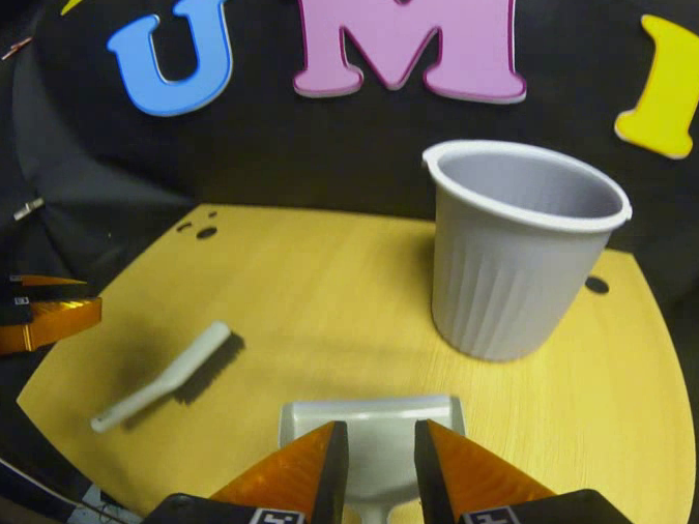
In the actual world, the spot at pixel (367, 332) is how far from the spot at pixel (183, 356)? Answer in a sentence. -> A string stretched from the spot at pixel (367, 332) to the spot at pixel (183, 356) would measure 25.0 cm.
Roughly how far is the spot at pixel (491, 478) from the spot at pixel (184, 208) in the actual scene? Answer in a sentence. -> In the real scene, the spot at pixel (491, 478) and the spot at pixel (184, 208) are separated by 89.9 cm, point to point.
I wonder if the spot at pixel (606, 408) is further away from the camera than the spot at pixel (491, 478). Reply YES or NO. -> YES
